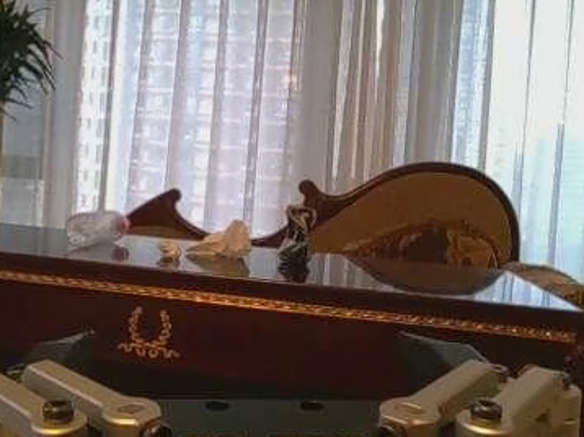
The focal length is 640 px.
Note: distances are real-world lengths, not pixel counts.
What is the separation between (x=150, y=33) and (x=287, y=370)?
104.49 inches

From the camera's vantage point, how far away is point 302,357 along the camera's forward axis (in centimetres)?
90.8

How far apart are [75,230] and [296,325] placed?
15.93 inches

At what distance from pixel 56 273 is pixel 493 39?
2.667 meters

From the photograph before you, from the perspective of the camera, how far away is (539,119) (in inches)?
121.16

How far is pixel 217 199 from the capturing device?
3198 millimetres

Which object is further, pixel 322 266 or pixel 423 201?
pixel 423 201

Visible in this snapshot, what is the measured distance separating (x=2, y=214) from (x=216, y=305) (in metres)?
2.766

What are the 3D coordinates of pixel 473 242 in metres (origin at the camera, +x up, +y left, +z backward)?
(-0.079, -0.611, -2.251)

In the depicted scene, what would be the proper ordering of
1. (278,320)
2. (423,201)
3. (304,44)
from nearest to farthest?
(278,320), (423,201), (304,44)

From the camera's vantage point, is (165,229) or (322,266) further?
(165,229)

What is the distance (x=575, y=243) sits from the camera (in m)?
3.080

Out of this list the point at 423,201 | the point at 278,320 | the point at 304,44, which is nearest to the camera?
the point at 278,320

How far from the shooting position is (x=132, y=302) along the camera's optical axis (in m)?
0.927

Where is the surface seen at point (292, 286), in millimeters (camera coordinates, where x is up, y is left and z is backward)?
(-94, 0, -897)

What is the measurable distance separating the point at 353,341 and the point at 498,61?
252.6 cm

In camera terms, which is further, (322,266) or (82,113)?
(82,113)

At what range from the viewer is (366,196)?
2520 millimetres

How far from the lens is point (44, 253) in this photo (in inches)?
37.54

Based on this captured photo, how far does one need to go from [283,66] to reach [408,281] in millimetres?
2310

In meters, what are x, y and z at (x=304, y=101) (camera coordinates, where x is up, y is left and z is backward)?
(0.575, -0.056, -3.149)

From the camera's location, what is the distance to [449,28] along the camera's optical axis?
10.198 feet

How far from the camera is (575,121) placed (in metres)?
3.063
